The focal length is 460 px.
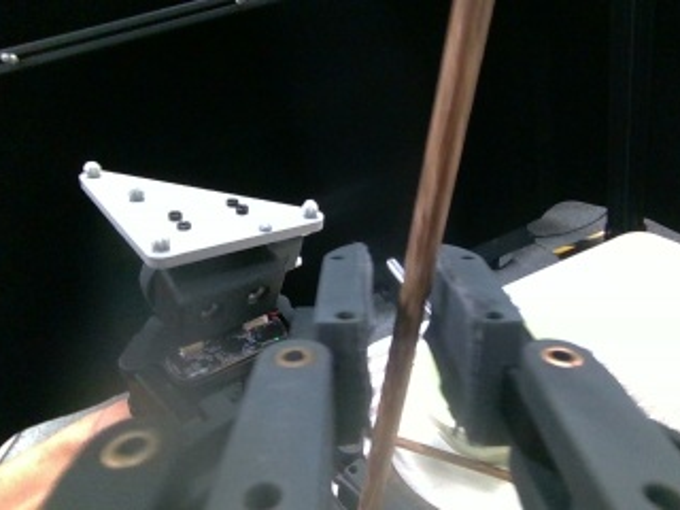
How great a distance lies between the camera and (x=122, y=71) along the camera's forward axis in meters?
0.995

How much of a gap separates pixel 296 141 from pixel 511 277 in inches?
35.82

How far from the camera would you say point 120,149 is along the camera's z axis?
1056mm

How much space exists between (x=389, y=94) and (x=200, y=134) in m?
0.516

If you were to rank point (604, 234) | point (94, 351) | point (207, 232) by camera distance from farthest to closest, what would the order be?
1. point (604, 234)
2. point (94, 351)
3. point (207, 232)

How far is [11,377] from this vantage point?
1176 mm

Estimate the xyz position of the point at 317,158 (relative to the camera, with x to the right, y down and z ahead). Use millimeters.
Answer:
(-58, -261, 1246)

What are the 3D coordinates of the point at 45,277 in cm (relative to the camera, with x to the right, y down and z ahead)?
(-69.7, 5.3, 111.4)

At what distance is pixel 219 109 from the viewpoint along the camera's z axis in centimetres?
110.2

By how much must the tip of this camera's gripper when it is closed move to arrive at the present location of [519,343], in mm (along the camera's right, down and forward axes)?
(16, 6, -37)

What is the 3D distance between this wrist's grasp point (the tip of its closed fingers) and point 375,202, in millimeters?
1268

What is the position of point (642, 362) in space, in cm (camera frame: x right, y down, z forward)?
(25.9, 9.2, 38.2)

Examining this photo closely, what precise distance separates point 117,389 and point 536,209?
58.43 inches

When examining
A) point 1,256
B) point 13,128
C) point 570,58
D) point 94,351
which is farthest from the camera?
point 570,58

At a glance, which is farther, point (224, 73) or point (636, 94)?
point (636, 94)

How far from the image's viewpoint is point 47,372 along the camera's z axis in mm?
1212

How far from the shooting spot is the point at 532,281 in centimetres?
52.1

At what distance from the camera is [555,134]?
1.563m

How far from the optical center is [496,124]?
144.8cm

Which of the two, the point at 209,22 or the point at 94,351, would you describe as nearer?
the point at 209,22

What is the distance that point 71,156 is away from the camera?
102.7 cm

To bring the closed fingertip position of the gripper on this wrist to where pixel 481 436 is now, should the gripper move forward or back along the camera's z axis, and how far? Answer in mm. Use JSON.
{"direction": "back", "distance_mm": 34}

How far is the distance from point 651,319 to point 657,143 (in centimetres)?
115.7

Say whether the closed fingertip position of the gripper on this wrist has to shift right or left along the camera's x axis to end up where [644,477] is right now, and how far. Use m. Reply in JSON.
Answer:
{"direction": "right", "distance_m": 0.018}

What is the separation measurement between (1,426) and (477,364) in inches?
59.62

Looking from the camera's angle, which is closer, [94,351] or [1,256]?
[1,256]

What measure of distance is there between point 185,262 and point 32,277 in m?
1.166
